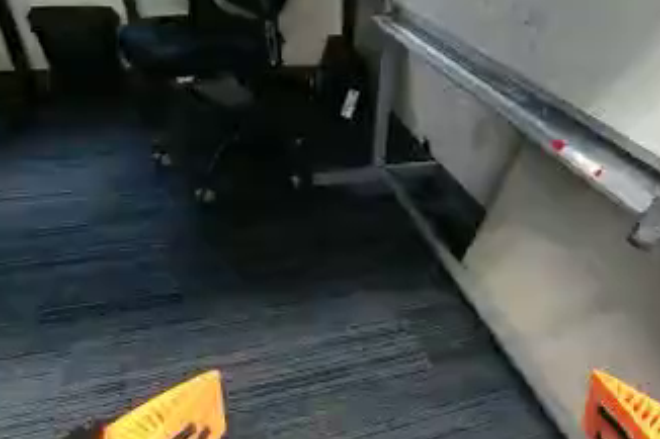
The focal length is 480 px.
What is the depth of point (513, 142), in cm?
156.4
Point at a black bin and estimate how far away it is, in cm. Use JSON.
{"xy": [75, 35], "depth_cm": 235.7}
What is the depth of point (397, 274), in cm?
166.5
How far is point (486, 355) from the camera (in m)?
1.416
